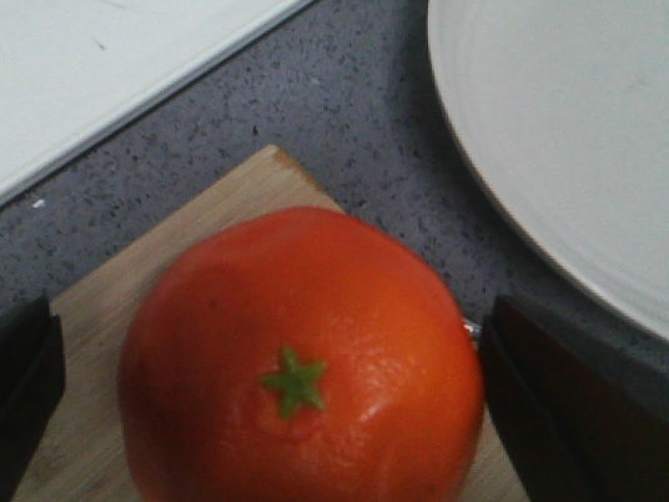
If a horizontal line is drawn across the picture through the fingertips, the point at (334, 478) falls below it.
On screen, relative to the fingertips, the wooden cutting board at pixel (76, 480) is lower.
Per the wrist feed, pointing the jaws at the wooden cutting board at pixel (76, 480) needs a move down.
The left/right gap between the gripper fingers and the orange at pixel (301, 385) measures 5 mm right.
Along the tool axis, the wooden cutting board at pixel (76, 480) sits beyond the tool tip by 11 mm.
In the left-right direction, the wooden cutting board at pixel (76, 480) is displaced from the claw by 43 mm left.
